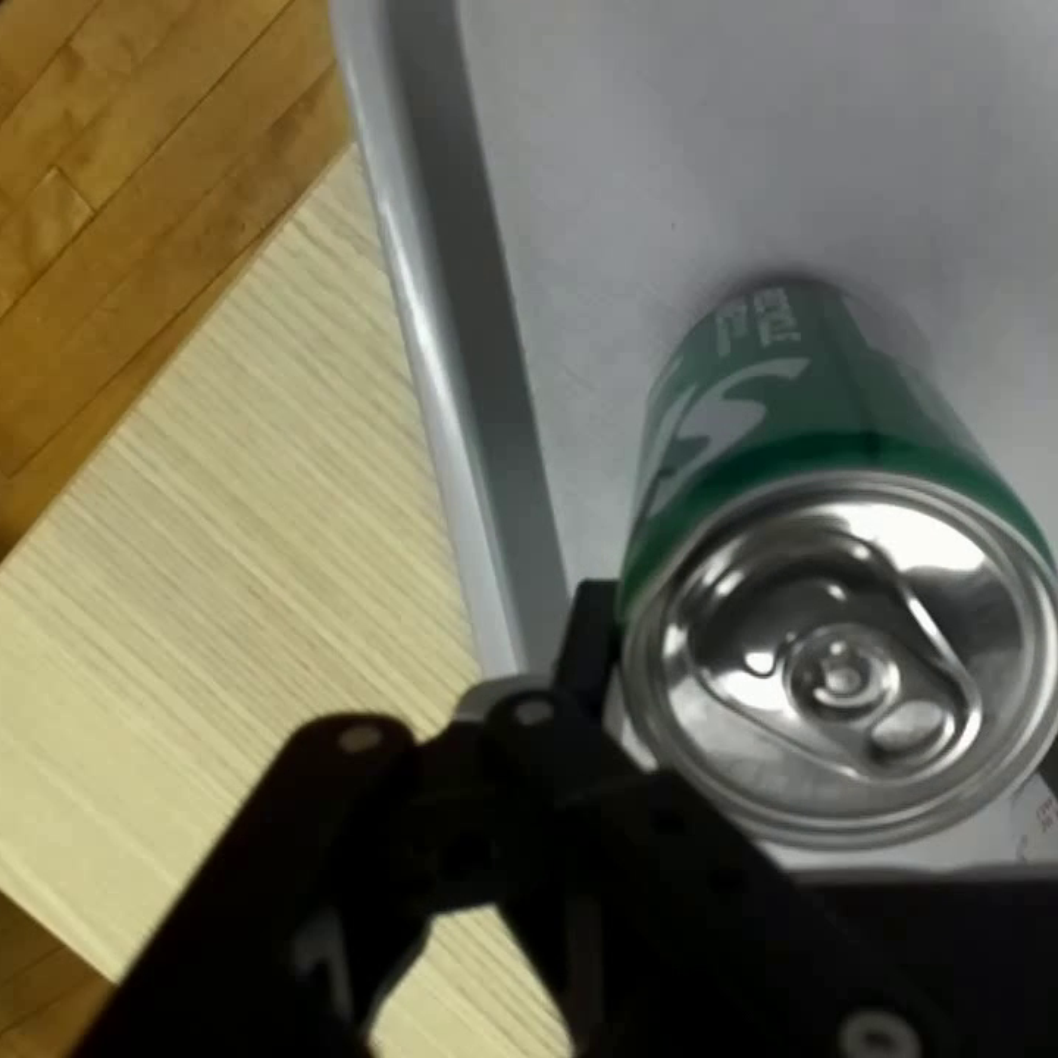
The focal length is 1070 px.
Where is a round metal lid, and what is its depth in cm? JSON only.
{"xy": [845, 666], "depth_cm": 13.4}
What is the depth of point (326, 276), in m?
0.24
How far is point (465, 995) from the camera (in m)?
0.31
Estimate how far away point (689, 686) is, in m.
0.14
